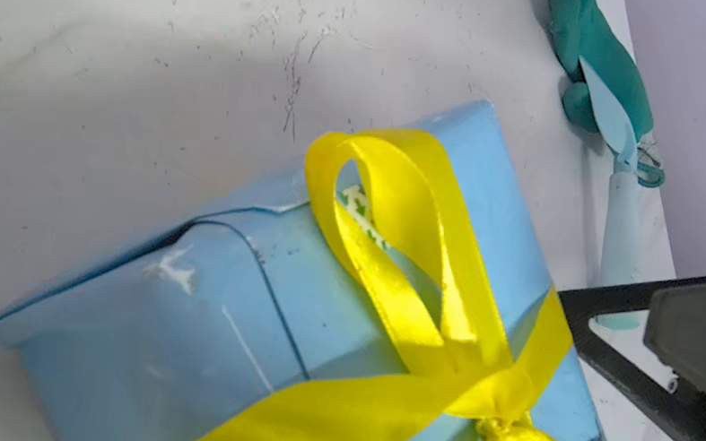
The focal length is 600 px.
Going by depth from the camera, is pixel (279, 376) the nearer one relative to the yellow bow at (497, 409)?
Yes
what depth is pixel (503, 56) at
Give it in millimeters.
Somewhere near 397 mm.
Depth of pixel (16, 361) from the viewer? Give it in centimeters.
It's about 14.6 cm away.
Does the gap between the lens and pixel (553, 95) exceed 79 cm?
No
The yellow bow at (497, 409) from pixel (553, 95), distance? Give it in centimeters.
34.1 cm
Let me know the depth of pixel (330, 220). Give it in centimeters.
Its depth is about 13.0 cm.
